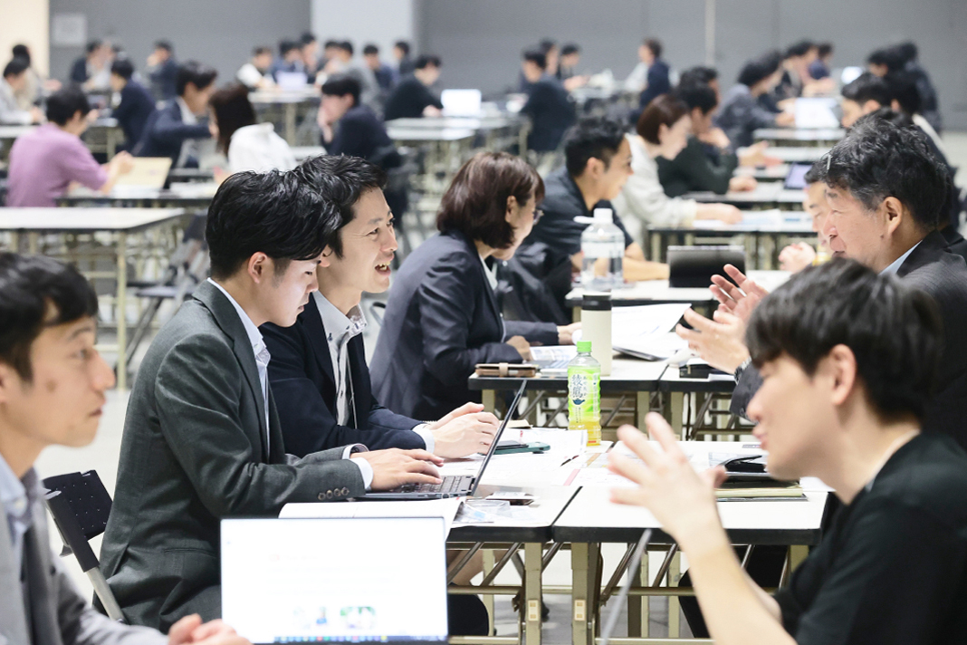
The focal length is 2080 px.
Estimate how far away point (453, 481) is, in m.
3.689
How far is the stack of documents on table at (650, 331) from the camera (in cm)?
600.9
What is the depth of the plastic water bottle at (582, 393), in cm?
437.1
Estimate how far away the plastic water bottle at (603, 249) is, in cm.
761.2
